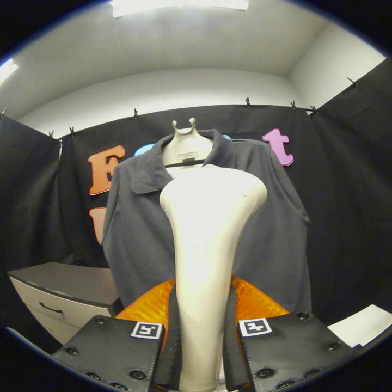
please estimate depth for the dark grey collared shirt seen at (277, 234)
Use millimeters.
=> 321 millimeters
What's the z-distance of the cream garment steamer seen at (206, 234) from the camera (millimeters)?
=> 114 millimeters
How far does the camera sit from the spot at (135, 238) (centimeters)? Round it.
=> 35 centimeters
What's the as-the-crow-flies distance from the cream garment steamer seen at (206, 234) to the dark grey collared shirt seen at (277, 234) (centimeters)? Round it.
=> 27 centimeters
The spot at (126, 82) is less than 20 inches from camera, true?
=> no
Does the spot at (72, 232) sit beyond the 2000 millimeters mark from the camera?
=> no
